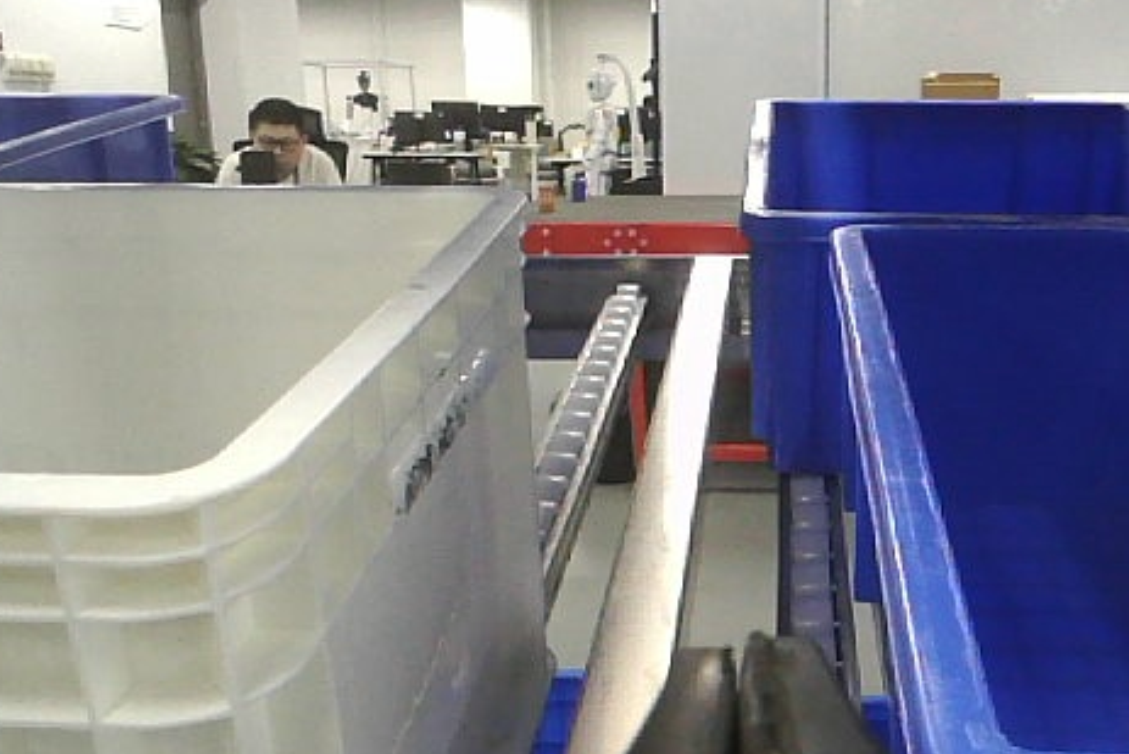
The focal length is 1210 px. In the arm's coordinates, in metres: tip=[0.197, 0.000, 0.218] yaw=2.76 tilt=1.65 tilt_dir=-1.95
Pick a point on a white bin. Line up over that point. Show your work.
White bin: at (259, 660)
Where the gripper would land: (747, 711)
Gap right in the image ≈ -0.104 m
Gap up in the image ≈ 0.138 m
Image right, in the arm's axes = (cos(yaw), sin(yaw)) = (cos(2.76), sin(2.76)) = (-0.928, 0.372)
Image up, in the arm's axes = (-sin(yaw), cos(yaw)) = (-0.372, -0.928)
Move = gap right * image right + gap up * image up = -0.104 * (-0.928, 0.372) + 0.138 * (-0.372, -0.928) = (0.045, -0.167) m
Target = tip + move = (0.197, 0.000) + (0.045, -0.167) = (0.242, -0.167) m
Distance to move = sqrt(0.045^2 + (-0.167)^2) = 0.173 m
Lined up already (within 0.02 m)? 0.173 >= 0.02, so no
